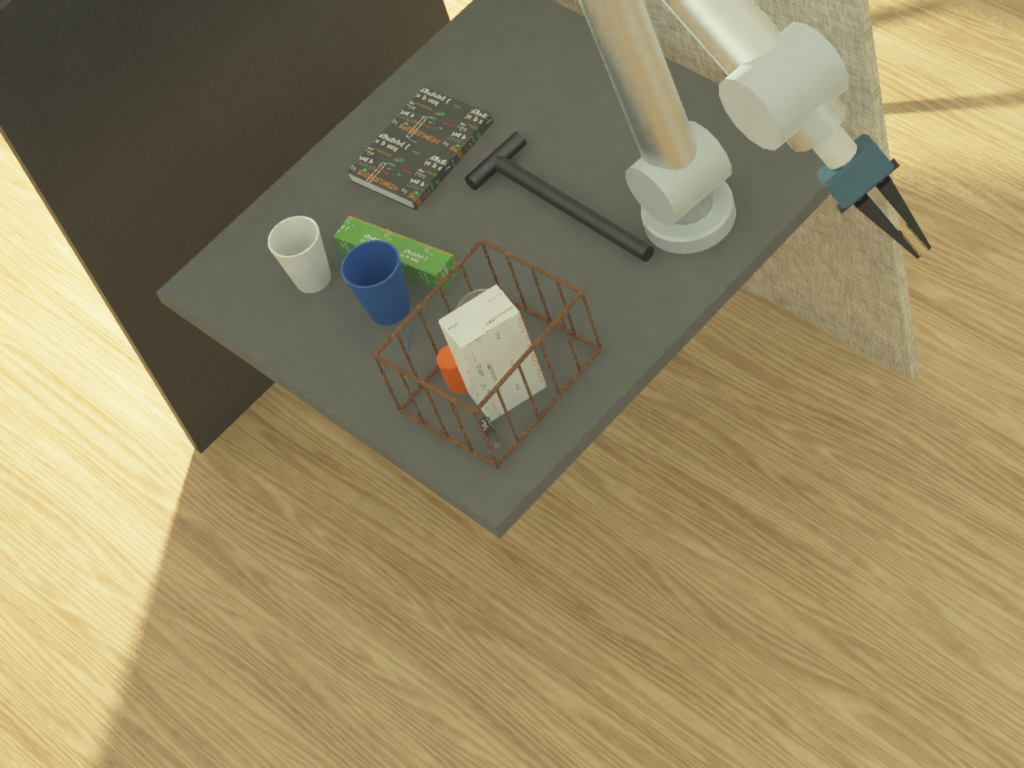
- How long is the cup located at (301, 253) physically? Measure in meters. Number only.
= 0.11
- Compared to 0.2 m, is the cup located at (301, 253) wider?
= Nope
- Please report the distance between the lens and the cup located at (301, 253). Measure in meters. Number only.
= 3.18
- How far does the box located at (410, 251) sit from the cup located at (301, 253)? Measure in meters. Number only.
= 0.16
